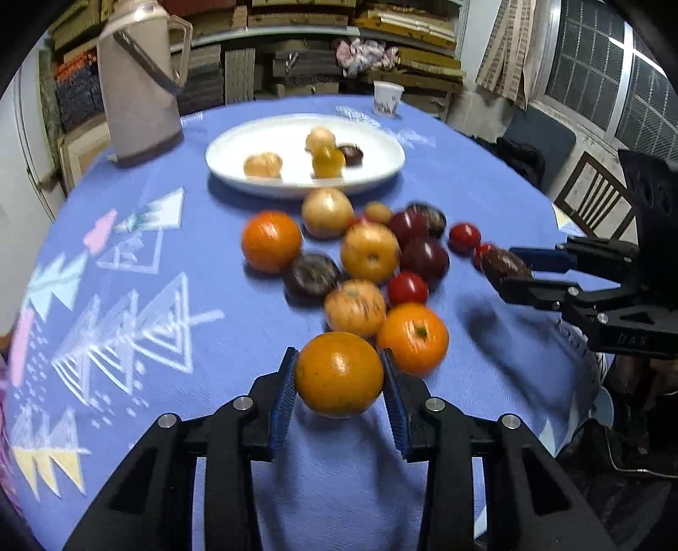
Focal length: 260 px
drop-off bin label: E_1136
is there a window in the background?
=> yes, at the upper right
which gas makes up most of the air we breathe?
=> nitrogen
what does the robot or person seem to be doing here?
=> picking up and sorting fruit
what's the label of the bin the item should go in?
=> E_1136
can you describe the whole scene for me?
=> a black gripper reaches over a table with a blue patterned cloth, where a pile of round orange, yellowish and dark red fruit sits in front of a white oval plate. a second black gripper comes in from the right, and a tall beige jug and a small cup stand near the back. behind the table there are shelves stacked with flat materials, plus a chair and a window.
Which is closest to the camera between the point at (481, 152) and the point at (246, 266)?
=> The point at (246, 266)
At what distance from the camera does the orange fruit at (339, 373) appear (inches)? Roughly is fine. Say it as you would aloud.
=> Four inches
